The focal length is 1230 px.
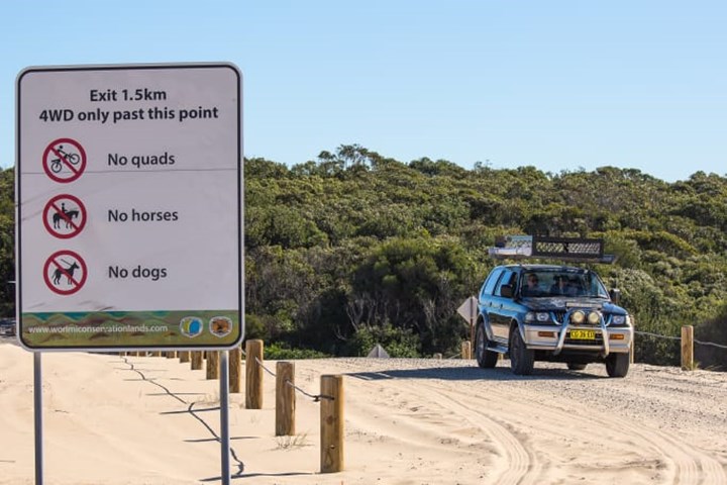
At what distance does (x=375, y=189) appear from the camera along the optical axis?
255 ft

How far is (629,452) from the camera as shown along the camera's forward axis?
1148 centimetres

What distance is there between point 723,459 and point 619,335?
8.56 metres

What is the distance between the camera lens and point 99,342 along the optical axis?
22.4 feet

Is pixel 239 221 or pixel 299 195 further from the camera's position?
pixel 299 195

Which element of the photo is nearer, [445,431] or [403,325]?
[445,431]

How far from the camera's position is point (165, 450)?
476 inches

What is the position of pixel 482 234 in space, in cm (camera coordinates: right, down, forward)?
(569, -36, 5875)

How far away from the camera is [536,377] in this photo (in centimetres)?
2025

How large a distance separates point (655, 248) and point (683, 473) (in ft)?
154

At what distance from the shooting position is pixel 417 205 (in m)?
69.6

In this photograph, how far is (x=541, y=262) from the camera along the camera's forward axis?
33438 millimetres

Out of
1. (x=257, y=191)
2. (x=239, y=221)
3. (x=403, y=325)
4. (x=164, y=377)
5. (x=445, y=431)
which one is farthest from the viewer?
(x=257, y=191)

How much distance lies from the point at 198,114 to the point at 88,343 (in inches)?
55.5

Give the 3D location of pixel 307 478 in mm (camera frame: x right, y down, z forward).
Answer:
(-462, 1944, 10109)

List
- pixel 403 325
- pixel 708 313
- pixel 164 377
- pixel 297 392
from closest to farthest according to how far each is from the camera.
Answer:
1. pixel 297 392
2. pixel 164 377
3. pixel 708 313
4. pixel 403 325

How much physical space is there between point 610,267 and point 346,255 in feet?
42.7

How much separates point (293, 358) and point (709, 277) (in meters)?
19.0

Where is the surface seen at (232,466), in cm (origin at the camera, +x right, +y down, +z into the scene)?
(-116, 199, 1091)

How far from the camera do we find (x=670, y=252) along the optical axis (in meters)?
55.4

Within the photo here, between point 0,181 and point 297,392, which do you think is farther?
point 0,181

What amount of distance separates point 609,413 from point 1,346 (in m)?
18.7

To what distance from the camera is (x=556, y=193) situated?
7238 cm
